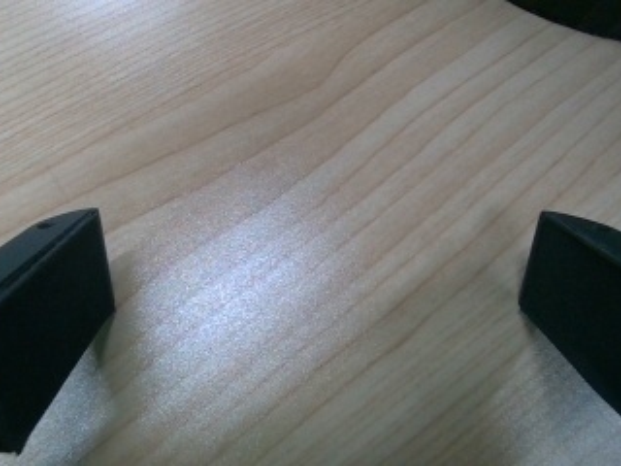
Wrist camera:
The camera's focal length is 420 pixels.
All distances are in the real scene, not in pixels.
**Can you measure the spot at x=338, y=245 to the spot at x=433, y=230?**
2.4 centimetres.

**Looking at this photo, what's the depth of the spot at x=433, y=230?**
10.6 centimetres.

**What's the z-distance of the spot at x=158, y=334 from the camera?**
9.1 centimetres.

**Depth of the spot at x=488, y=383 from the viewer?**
9.2 centimetres.

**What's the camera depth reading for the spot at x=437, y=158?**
11.4 centimetres.

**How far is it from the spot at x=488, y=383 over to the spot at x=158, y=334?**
7.3 centimetres.

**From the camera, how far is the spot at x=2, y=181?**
10.3 centimetres.

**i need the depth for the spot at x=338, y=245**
10.2 centimetres.

